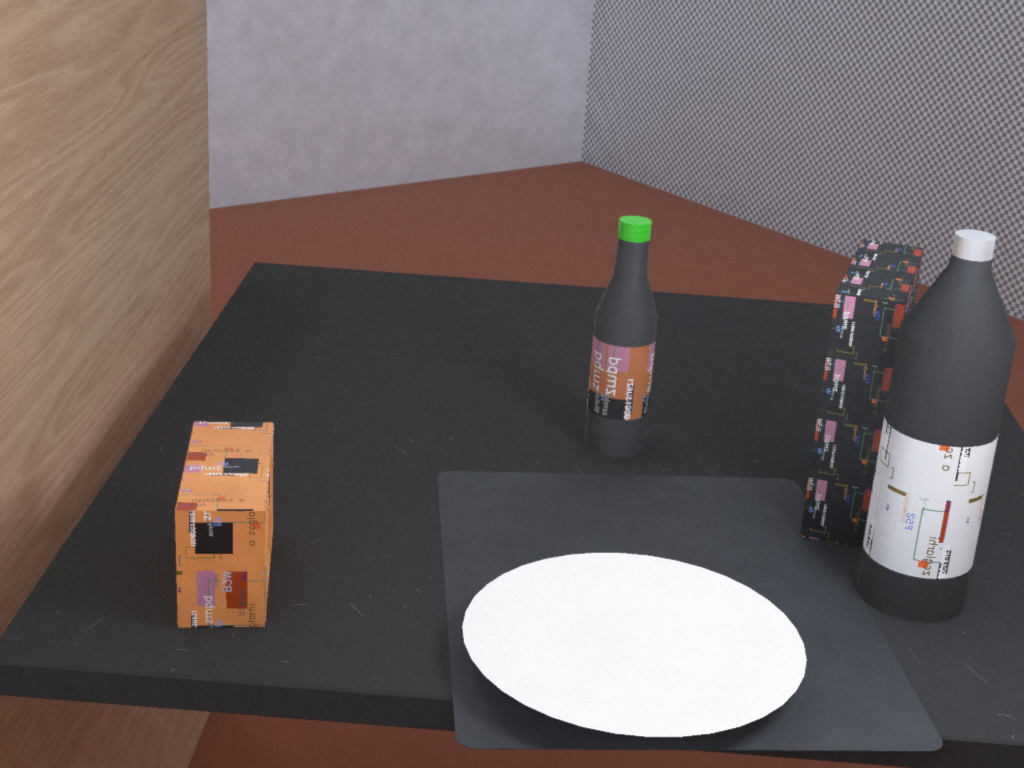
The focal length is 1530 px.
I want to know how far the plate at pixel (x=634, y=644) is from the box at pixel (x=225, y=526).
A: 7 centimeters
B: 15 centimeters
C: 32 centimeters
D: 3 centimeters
C
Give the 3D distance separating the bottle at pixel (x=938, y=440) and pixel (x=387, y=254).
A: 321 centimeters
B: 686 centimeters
A
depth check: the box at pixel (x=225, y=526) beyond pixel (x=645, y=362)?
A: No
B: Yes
A
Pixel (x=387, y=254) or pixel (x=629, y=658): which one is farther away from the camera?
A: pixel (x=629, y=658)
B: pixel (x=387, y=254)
B
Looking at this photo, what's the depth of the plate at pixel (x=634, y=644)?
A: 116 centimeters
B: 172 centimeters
A
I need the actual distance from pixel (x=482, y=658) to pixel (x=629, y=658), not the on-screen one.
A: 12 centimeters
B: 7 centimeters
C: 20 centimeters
A
